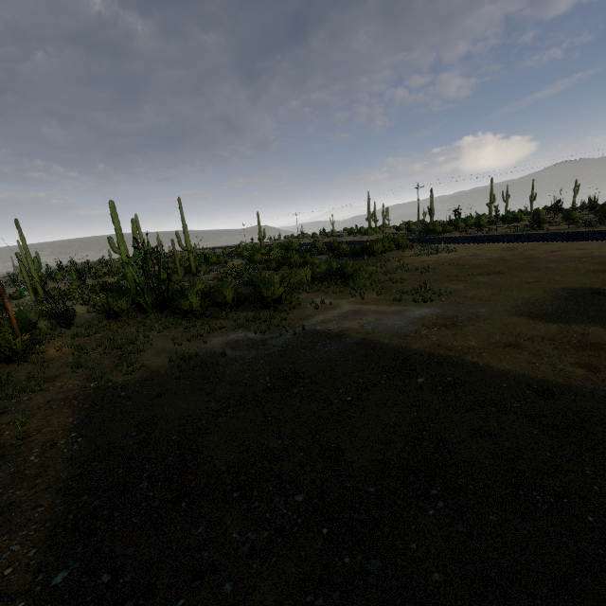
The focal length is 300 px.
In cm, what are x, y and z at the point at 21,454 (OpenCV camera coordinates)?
(-677, 363, 728)

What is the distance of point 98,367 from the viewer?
40.1ft

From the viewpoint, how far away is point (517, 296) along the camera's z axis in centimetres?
1379

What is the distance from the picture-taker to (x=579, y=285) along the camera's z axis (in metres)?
14.2

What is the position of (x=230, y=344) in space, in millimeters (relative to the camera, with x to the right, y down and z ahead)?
(-3097, 1761, 12953)

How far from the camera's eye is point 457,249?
28000mm

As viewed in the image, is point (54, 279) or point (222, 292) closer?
point (222, 292)

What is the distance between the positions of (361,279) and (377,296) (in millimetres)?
4025

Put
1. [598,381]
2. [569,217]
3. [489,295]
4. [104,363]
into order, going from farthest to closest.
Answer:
[569,217] > [489,295] > [104,363] > [598,381]

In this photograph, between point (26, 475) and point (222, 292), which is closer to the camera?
point (26, 475)

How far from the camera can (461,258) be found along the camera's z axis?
2511 centimetres

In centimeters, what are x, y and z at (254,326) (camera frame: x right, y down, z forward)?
(-222, 106, 1380)

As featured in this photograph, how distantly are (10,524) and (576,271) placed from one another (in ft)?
78.0

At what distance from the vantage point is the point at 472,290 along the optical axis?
52.3 ft

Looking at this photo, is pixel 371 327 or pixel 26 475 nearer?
pixel 26 475

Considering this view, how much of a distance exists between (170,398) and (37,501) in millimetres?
3554

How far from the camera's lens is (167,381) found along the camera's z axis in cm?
1015

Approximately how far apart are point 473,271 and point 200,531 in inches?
829

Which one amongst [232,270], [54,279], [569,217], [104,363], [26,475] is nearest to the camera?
[26,475]

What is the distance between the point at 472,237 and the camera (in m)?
38.2

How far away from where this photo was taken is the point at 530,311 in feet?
38.5

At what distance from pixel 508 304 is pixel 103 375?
16.3m

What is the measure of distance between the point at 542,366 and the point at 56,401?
47.3 ft
